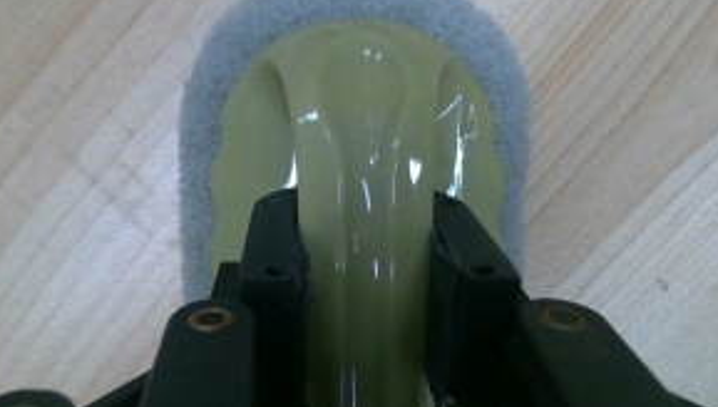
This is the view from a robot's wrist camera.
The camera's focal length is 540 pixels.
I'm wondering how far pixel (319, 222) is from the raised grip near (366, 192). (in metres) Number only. 0.009
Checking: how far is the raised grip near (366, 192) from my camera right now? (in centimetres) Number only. 8.5
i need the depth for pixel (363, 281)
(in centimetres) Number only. 8.6
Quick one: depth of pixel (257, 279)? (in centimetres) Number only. 7.4
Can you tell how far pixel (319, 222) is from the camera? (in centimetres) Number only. 8.6
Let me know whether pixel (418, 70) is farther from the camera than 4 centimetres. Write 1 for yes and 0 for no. 1
